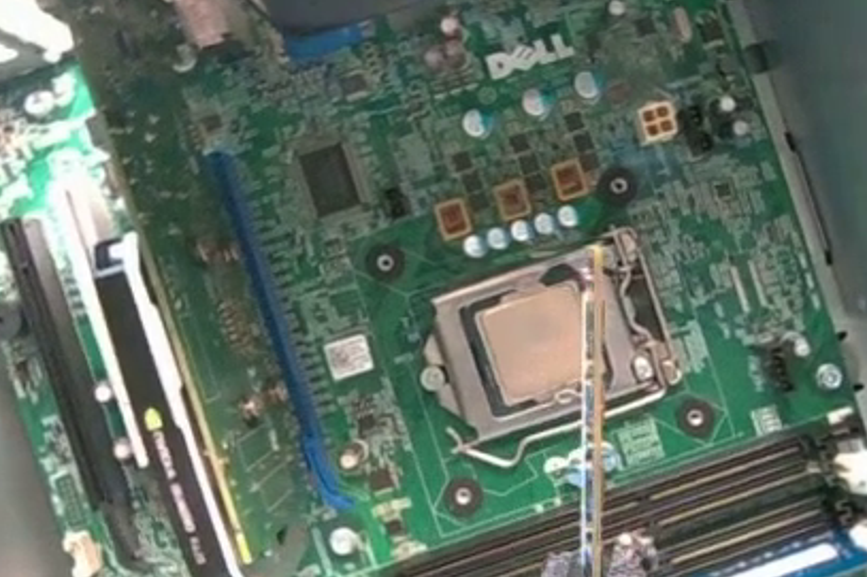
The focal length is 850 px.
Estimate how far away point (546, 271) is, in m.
0.25
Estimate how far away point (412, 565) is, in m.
0.25
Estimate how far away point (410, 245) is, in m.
0.26
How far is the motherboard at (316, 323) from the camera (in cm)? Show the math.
True size ≈ 24.5 cm
Edge pixels: (9, 369), (805, 252)
Apparent size = √((805 − 9)² + (369 − 252)²) = 805 px
Depth = focal length × true size ÷ apparent size = 850 × 24.5 ÷ 805 = 25.9 cm
